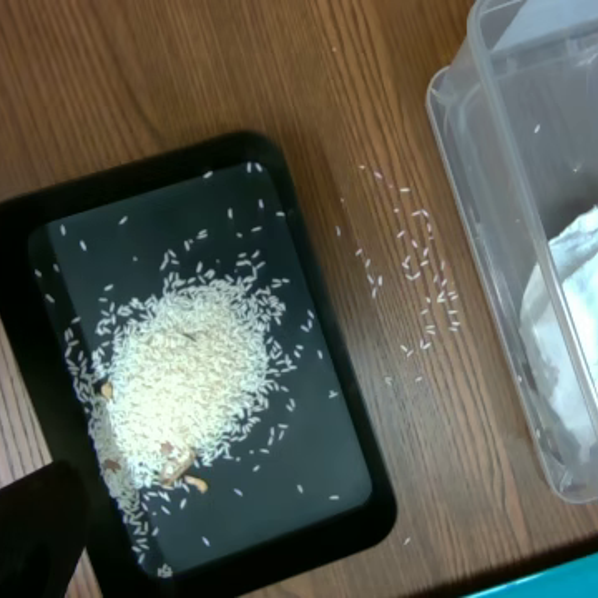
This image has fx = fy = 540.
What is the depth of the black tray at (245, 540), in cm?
33.2
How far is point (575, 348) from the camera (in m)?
0.291
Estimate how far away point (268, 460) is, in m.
0.366
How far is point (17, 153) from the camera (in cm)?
34.7
